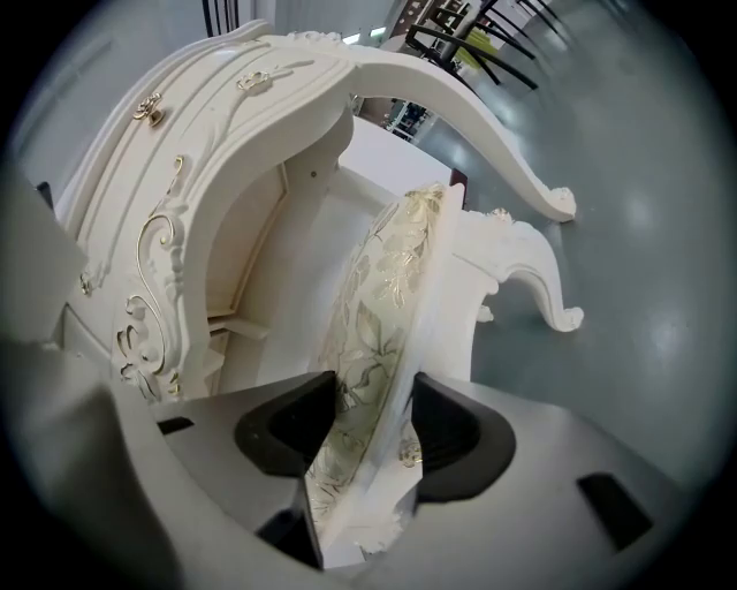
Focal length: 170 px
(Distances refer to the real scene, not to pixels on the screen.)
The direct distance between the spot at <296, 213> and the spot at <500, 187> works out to 75.6 cm.
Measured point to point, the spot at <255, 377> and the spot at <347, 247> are 43.9 cm apart.
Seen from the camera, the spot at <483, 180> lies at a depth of 64.8 cm.
